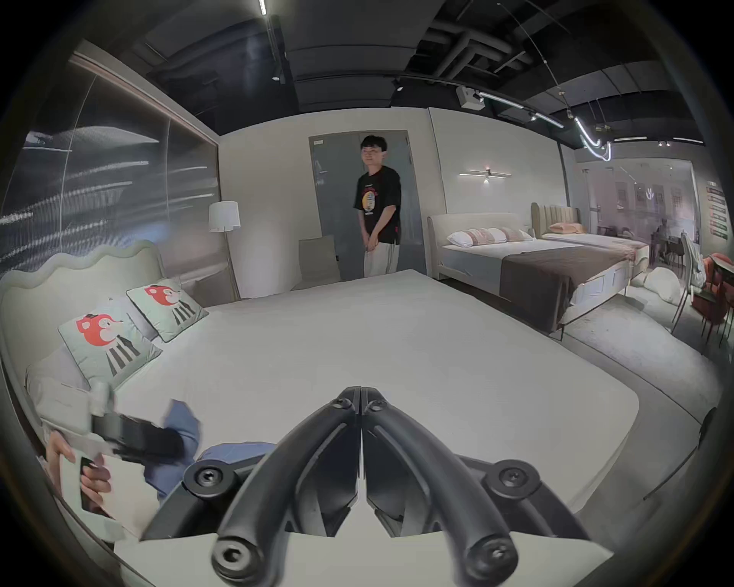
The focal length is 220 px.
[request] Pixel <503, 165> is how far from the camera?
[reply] 294.1 centimeters.
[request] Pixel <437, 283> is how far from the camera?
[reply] 112.2 centimeters.
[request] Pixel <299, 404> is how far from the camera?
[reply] 40.5 centimeters.
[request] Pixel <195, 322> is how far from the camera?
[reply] 104.4 centimeters.
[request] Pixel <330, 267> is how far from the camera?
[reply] 209.3 centimeters.
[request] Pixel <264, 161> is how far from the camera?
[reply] 247.3 centimeters.
